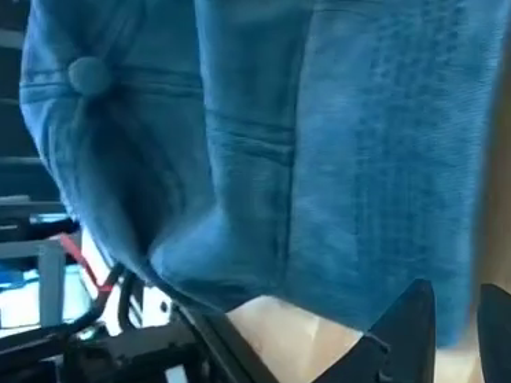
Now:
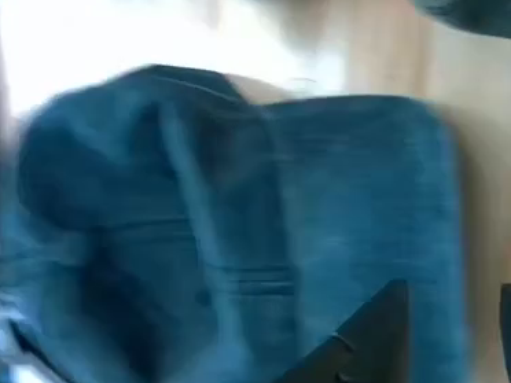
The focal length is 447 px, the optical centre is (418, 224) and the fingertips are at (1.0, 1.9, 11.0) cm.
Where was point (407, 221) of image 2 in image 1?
[433, 82]
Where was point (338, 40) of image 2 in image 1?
out of view
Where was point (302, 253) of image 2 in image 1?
[308, 113]
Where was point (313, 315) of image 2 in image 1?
[306, 193]
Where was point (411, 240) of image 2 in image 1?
[433, 108]
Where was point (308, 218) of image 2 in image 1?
[324, 75]
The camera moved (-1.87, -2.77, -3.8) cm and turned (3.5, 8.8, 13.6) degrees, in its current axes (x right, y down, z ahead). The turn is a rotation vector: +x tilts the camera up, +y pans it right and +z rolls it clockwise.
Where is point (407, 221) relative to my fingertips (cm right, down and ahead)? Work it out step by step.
In image 1: (433, 82)
Lens distortion: small
Without the rotation = (433, 82) rotated by (-3.5, -8.8, -13.6) degrees = (334, 118)
Parallax in y = 118 - 221 = -103 px
Pixels from centre = 118 - 224 = -106 px
Depth = (focal length * move down - pixels from centre * move ahead) / parallax = (447 * (-2.77) - (-106) * (-3.8)) / (-103) = (-1238.19 - 402.8) / (-103) = -1640.99 / (-103) = 15.9 cm
Right of the camera = (x - centre x) * depth / focal length = (407 - 418) * 15.9 / 447 = -0.4 cm
Down from the camera = (y - centre y) * depth / focal length = (221 - 224) * 15.9 / 447 = -0.1 cm
From the fingertips = (right, down, depth) - fingertips = (-0.4, -0.1, 15.9) - (1.0, 1.9, 11.0) = (-1.4, -2.0, 4.9) cm
Between the fingers? no
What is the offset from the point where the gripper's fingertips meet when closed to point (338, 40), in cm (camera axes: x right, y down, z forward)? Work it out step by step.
In image 1: out of view, so can't triangulate
Depth by eye ~ 20.8 cm
Right of the camera = (x - centre x) * depth / focal length = (338 - 418) * 20.8 / 447 = -3.7 cm
Down from the camera = (y - centre y) * depth / focal length = (40 - 224) * 20.8 / 447 = -8.6 cm
From the fingertips = (right, down, depth) - fingertips = (-3.7, -8.6, 20.8) - (1.0, 1.9, 11.0) = (-4.7, -10.5, 9.8) cm
Between the fingers? no
